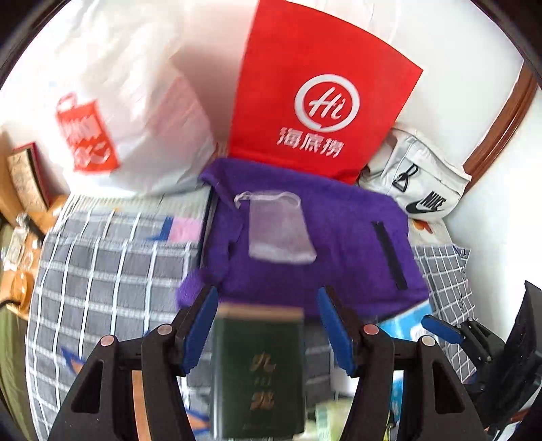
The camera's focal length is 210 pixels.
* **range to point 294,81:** 0.192 metres
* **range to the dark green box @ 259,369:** 0.138 metres
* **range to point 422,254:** 0.350 metres
